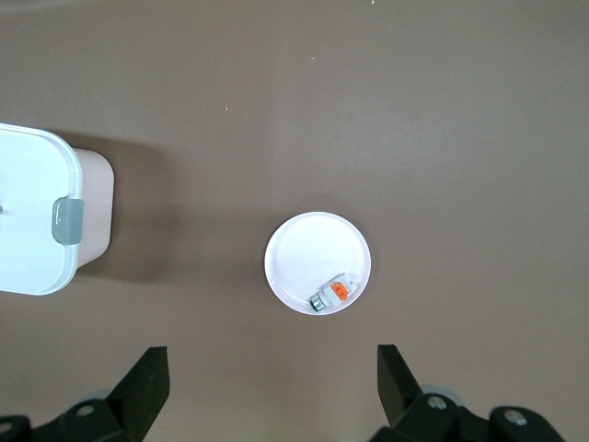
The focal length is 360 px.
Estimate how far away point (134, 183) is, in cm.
63.9
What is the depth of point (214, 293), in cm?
65.8
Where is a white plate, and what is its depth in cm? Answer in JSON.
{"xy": [316, 246], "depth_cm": 62.6}
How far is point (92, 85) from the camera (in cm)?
62.0
